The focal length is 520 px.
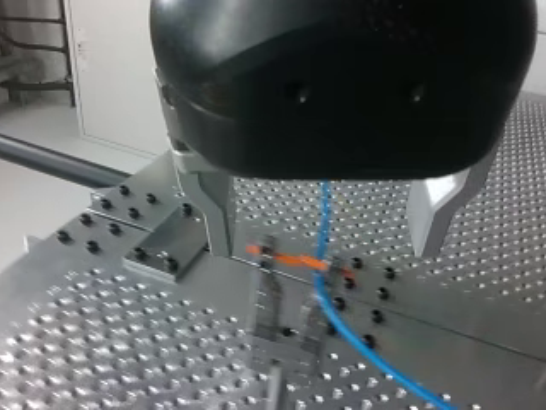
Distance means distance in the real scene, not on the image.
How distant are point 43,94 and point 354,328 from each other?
91.56 inches

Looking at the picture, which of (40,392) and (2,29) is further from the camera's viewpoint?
(2,29)

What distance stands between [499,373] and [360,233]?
0.600 ft

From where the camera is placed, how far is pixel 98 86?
1925 mm

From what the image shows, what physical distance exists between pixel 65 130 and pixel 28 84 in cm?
32.9

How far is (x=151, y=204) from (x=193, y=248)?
88 mm

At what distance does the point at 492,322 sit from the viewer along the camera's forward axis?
41.8 cm

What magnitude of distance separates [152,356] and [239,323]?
6.8 cm

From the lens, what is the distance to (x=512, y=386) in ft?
1.188

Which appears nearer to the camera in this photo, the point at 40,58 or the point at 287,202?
the point at 287,202

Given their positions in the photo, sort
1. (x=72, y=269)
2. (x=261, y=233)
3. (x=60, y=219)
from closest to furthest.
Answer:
(x=72, y=269)
(x=261, y=233)
(x=60, y=219)

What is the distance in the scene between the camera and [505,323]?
0.417 metres

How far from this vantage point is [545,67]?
1352 mm

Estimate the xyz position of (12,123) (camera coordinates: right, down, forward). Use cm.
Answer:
(-104.9, -32.6, 213.9)

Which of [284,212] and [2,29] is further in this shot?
[2,29]

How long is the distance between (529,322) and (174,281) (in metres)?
0.294

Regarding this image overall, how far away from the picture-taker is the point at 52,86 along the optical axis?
225.7 cm

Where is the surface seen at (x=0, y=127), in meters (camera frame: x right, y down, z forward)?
(-1.078, -0.307, 2.102)

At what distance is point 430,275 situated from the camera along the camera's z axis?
46.2 centimetres

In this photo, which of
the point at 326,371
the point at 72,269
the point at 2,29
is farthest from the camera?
the point at 2,29

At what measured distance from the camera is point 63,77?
2.257 m

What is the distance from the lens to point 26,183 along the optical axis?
1.826 meters

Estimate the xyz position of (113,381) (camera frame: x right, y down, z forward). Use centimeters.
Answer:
(-10.3, 11.4, 33.6)
